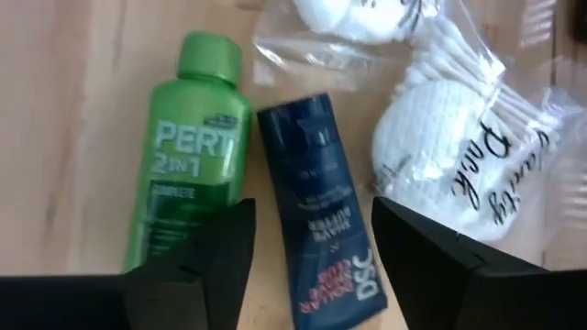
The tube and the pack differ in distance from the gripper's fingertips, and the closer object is the tube.
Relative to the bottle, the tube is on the right in the image.
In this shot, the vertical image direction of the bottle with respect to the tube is up.
